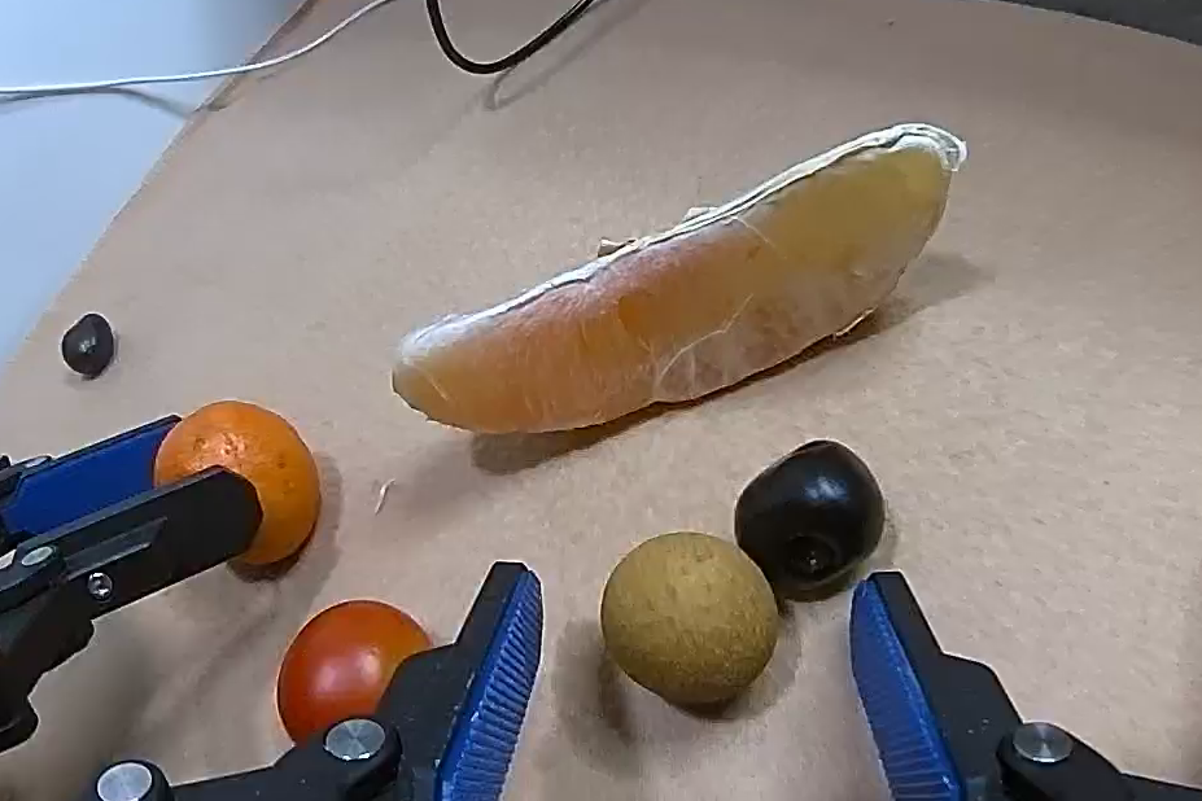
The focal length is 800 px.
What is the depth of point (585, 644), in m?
0.14
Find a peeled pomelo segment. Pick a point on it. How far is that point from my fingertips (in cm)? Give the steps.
Where the fingertips would meet: pixel (693, 607), depth ≈ 12.9 cm
Peeled pomelo segment: pixel (682, 333), depth ≈ 14.8 cm
Ahead = object depth - fingertip depth = 14.8 - 12.9 = 1.9 cm
Right of the fingertips ≈ -0.2 cm
Down from the fingertips ≈ -4.6 cm
Straight-line distance = √(ahead² + right² + down²) = √(1.9² + (-0.2)² + (-4.6)²) = 5.0 cm
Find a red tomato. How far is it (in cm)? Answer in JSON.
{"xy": [345, 664], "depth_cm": 12.0}
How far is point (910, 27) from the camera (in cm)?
20.6
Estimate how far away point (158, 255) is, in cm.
27.3
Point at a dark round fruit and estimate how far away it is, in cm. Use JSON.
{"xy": [808, 517], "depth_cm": 11.9}
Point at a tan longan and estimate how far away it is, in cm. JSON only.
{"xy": [689, 618], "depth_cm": 10.9}
